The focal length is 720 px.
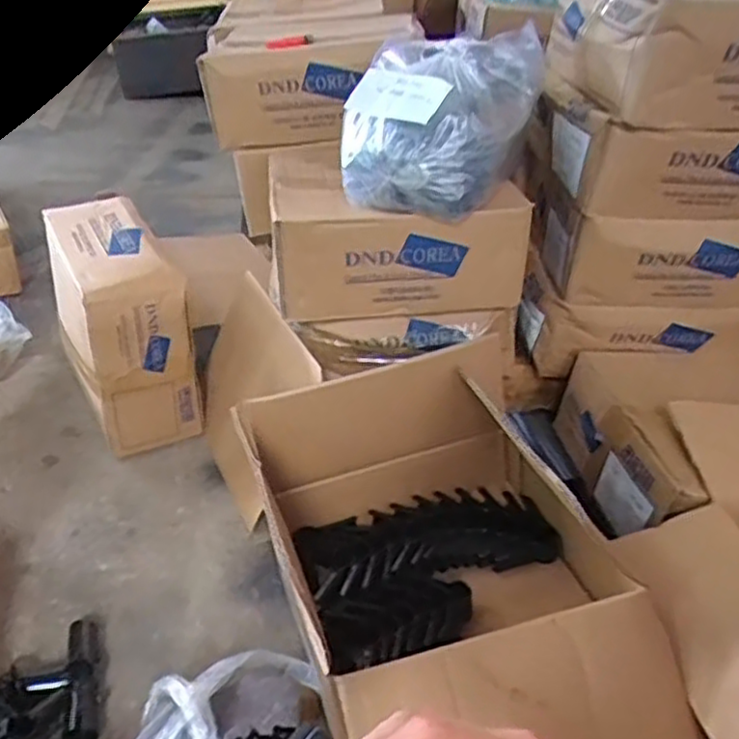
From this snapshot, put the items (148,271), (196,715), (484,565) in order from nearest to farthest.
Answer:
(196,715) < (484,565) < (148,271)

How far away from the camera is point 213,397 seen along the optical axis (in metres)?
1.159

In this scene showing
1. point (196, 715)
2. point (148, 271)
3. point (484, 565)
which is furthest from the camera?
point (148, 271)

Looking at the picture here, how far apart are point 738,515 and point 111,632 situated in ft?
2.467

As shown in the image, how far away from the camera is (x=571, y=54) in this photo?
1.018 m

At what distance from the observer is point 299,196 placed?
3.076 feet

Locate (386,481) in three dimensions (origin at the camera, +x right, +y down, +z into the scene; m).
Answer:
(0.021, 0.143, 0.913)

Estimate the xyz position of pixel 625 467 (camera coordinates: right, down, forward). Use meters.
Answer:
(0.319, 0.122, 0.895)

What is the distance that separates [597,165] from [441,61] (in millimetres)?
242

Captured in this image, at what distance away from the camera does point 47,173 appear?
7.012 feet

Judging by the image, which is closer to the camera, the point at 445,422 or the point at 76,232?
the point at 445,422

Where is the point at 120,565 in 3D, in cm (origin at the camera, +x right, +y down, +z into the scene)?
(-32.6, 25.7, 93.9)

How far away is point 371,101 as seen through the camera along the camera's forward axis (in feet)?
2.871

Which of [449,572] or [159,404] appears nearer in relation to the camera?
[449,572]

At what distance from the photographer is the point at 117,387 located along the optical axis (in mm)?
1014

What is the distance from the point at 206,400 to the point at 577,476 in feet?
1.920

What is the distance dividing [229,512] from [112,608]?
0.677 ft

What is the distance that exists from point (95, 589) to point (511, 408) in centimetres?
67.6

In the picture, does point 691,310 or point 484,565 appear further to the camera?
point 691,310

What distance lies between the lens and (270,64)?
109.4cm

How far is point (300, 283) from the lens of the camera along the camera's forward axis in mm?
937

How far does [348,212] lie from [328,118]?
28.9cm

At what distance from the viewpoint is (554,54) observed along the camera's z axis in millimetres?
1084
